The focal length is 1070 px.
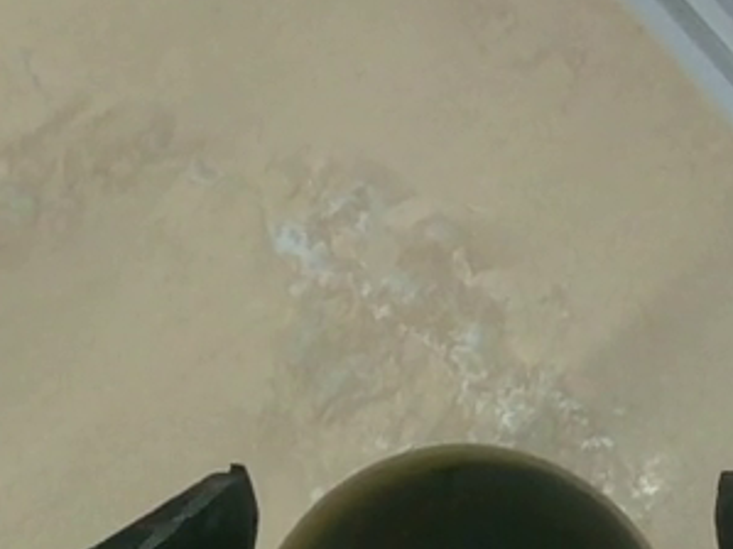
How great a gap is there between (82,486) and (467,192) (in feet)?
0.546

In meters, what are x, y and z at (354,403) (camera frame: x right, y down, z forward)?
(-0.003, 0.044, 0.371)

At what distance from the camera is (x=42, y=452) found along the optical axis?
0.383 m

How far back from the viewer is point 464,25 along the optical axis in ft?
1.313

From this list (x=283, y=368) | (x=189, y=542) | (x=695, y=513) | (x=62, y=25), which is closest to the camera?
(x=189, y=542)

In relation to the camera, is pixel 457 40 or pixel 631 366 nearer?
pixel 631 366

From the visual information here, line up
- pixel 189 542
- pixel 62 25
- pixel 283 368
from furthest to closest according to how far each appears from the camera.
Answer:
pixel 62 25 > pixel 283 368 > pixel 189 542

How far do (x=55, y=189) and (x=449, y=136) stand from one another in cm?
14.7

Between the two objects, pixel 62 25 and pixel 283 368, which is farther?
pixel 62 25

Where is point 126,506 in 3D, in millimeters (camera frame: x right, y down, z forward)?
(-79, 78, 374)

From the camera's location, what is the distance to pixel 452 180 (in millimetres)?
385

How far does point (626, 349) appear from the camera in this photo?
0.361 meters

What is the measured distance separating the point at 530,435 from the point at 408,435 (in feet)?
0.136

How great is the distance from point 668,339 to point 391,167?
0.383 feet

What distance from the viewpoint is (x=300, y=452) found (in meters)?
0.370

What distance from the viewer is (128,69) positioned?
1.363 ft

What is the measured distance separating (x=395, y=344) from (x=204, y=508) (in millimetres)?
251

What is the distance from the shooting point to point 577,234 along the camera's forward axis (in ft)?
1.226

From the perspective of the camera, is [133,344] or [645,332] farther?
[133,344]

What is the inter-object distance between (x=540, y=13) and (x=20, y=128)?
0.200 meters

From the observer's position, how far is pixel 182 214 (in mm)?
397

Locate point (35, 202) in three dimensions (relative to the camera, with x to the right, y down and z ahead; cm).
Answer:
(-12.0, -2.7, 40.7)

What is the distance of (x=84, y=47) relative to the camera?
42.1cm
